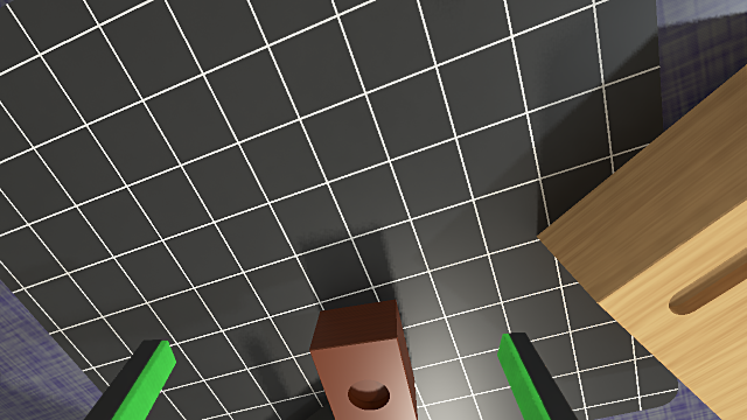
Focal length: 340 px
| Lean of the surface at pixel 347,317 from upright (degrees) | 0 |
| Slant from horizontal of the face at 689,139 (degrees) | 90 |
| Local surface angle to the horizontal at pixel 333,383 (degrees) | 0 |
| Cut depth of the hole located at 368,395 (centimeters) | 0.6 |
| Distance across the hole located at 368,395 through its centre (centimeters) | 2.4 |
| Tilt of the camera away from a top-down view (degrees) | 22 |
